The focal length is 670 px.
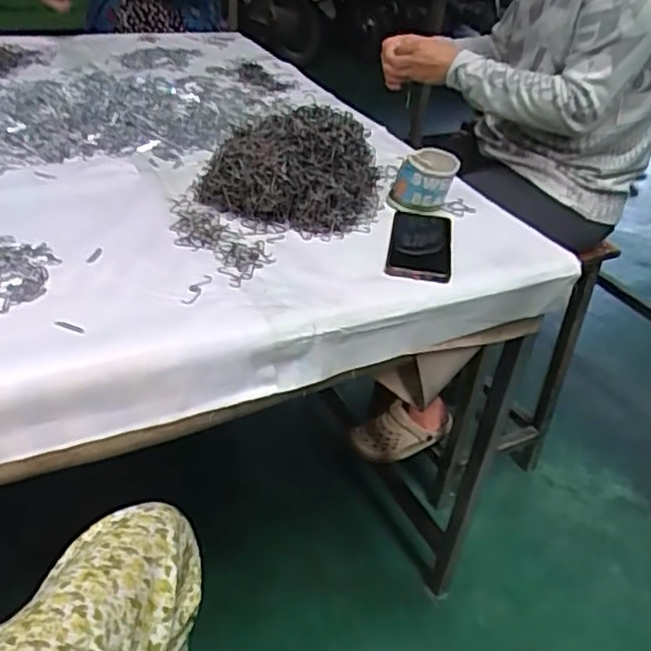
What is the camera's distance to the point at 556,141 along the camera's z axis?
1203mm

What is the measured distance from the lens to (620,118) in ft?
3.82

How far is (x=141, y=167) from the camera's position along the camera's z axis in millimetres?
1002

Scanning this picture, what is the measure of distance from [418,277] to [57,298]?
417 millimetres

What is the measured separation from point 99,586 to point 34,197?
0.56m

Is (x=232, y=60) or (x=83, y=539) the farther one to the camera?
(x=232, y=60)

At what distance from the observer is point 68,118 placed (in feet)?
3.44

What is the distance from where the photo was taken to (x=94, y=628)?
1.680ft

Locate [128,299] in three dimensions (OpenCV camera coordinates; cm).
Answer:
(-20.9, -2.7, 70.9)

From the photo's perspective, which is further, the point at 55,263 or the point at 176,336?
the point at 55,263

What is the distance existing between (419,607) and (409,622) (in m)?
0.04

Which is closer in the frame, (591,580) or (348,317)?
(348,317)

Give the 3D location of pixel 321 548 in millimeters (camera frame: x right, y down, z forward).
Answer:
(-8, 457, 1372)

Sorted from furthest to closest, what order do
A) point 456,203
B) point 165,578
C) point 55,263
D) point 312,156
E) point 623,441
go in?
1. point 623,441
2. point 456,203
3. point 312,156
4. point 55,263
5. point 165,578

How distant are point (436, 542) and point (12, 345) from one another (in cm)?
99.2

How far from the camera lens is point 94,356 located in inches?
25.55

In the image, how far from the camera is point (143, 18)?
173.8cm

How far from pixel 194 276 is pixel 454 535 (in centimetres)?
83.4

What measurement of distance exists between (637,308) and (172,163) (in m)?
1.54

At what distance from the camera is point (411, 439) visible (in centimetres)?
147.4

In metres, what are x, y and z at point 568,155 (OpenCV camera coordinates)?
(0.442, -0.309, 1.218)

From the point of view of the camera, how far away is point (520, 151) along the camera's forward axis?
128.1cm

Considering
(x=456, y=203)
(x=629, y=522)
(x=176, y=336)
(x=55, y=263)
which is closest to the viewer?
(x=176, y=336)
